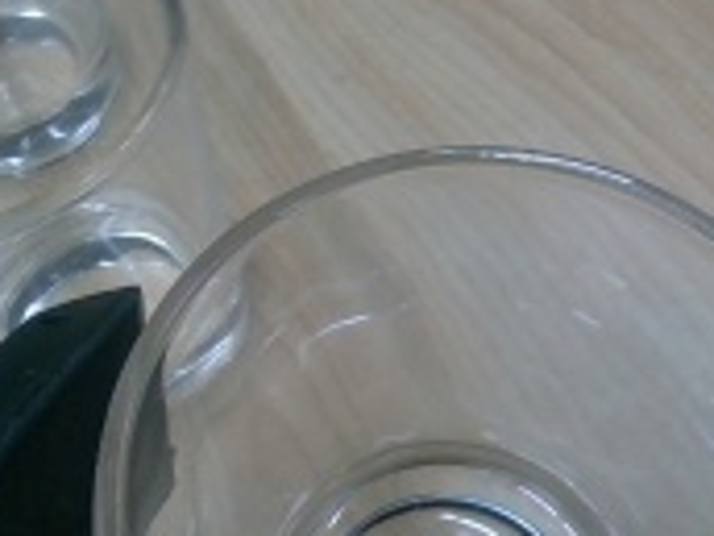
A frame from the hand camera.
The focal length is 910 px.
Query: From where the camera is, is the surface at x=288, y=143 the more distant one compared to the surface at x=147, y=151? Yes or no?
Result: Yes.
Query: Identify the one closer to the camera: the surface at x=562, y=105 or the surface at x=168, y=97.
Result: surface at x=168, y=97
Query: Of the surface at x=72, y=338 and the surface at x=537, y=97, which is a longer way from the camera?
Result: surface at x=537, y=97
Query: In the actual world, the surface at x=276, y=101 is how far from the surface at x=72, y=338 in m? Leave out the unit.
Result: 0.173
Query: In this picture, how far from the camera is the surface at x=276, y=101 in m? Leave out the unit.
Result: 0.252
Query: what is distance between the surface at x=168, y=97 and the surface at x=562, y=105
[m] Leave out the unit.
Result: 0.135
